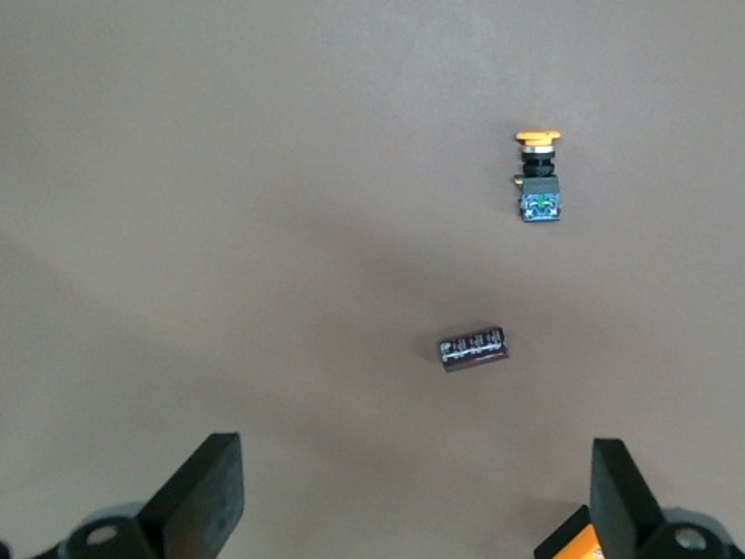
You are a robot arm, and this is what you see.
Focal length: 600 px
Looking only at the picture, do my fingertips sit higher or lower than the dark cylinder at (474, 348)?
lower
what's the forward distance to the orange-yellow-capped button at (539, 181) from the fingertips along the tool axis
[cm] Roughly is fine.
about 37 centimetres
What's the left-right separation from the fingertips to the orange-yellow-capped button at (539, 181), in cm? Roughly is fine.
right 8 centimetres
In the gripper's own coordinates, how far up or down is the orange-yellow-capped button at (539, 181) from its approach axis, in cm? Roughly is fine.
up 6 centimetres
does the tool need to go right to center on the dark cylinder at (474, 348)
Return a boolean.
true
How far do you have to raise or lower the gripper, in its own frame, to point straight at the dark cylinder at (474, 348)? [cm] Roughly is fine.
down 9 centimetres
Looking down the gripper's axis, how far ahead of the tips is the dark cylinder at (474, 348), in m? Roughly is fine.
about 0.38 metres
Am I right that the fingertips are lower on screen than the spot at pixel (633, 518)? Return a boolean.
false
